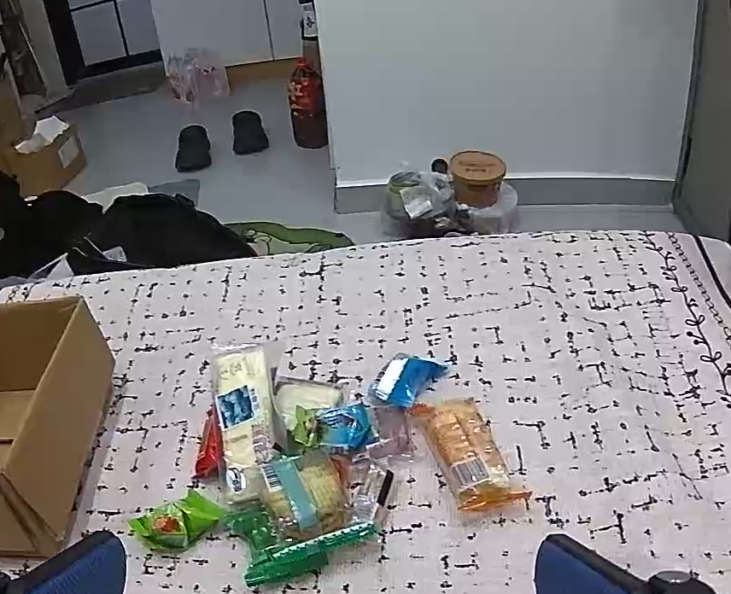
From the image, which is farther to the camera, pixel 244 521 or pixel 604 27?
pixel 604 27

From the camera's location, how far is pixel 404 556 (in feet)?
1.27

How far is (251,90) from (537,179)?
4.553 ft

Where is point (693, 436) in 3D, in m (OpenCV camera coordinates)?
(0.251, 0.098, 0.430)

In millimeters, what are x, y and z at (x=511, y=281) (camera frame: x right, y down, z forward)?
(139, -17, 596)

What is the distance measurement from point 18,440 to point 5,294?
39.9cm

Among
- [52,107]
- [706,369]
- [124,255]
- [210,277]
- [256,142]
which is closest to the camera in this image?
[706,369]

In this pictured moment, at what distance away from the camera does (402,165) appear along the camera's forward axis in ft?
5.33

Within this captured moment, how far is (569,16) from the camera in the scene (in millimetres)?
1366

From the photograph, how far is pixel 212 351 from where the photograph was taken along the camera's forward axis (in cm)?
57.1

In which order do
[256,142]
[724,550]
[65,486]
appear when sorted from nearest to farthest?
[724,550] < [65,486] < [256,142]

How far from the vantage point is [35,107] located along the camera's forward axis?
9.469 feet

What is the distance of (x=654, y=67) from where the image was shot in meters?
1.42

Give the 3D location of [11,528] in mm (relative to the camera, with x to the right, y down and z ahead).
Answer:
(-238, 150, 361)

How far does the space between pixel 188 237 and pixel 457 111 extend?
717 millimetres

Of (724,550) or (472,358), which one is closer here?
(724,550)

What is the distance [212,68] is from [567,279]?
221.2 cm

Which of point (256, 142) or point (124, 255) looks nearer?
point (124, 255)

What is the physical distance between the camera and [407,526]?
40.6 centimetres

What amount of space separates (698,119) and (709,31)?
23.6 centimetres

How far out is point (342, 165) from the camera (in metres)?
1.63

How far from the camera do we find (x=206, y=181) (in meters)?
1.91

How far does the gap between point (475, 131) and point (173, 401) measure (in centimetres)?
123.6
